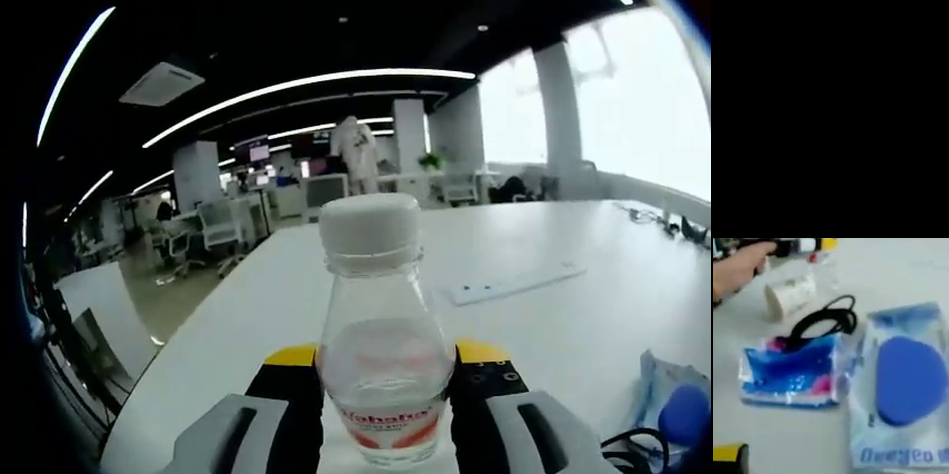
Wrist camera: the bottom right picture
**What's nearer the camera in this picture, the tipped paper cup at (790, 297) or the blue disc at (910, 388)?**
the blue disc

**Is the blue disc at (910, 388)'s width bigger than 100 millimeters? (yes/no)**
no

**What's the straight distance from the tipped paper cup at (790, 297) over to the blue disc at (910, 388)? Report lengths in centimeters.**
25.3 centimeters

